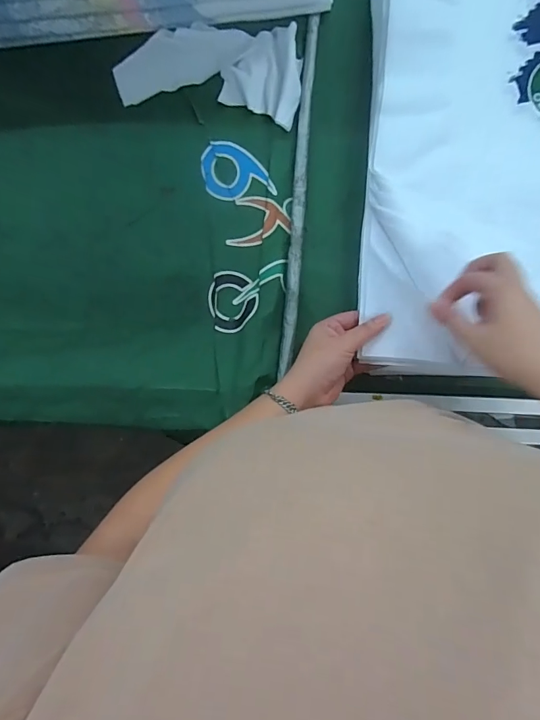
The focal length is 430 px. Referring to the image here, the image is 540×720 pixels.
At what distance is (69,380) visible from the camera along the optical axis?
1.723 feet

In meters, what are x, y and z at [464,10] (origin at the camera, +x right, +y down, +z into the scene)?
(0.210, -0.378, 0.465)

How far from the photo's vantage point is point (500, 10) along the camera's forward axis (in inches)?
18.32

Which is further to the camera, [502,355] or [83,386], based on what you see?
[83,386]

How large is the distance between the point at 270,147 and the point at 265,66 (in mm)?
92

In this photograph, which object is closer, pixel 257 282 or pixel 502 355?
pixel 502 355

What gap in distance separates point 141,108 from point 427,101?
341 millimetres

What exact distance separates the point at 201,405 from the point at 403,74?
0.428 m

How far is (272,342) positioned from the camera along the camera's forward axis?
50.3 cm

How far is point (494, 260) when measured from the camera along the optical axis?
0.395 metres

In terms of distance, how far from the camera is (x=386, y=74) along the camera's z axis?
465mm

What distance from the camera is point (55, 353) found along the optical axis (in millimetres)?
535

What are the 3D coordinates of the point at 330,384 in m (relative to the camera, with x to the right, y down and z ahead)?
(0.063, 0.026, 0.447)

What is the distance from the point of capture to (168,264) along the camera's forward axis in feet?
1.762

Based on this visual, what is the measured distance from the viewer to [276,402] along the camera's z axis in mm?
424

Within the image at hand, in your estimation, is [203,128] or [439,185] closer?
[439,185]

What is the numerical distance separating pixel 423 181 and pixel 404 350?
0.186 metres

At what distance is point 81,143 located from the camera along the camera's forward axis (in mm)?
549

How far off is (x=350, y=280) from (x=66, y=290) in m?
0.359

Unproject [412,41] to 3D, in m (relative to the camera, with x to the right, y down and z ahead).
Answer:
(0.154, -0.344, 0.465)

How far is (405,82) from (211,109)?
0.228 metres
